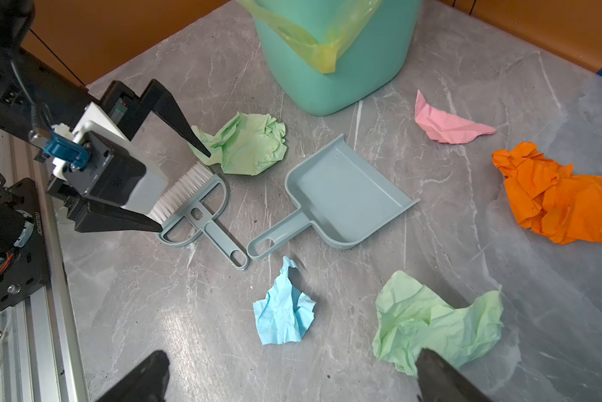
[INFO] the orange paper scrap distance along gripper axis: 0.16 m.
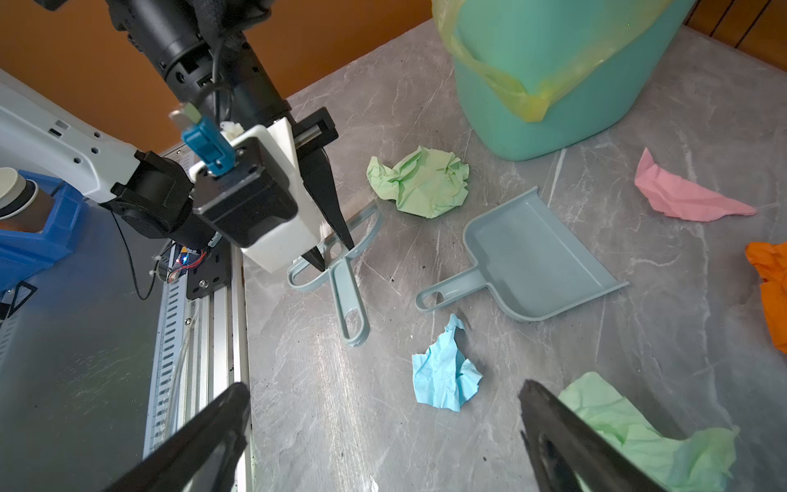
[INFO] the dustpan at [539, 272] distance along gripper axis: 0.18 m.
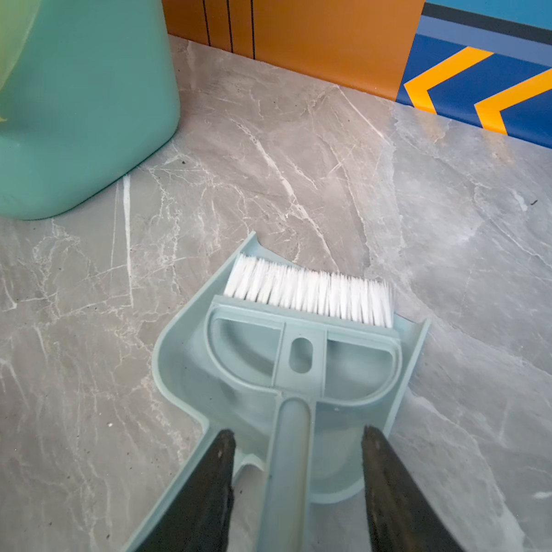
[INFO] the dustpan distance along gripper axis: 0.07 m.
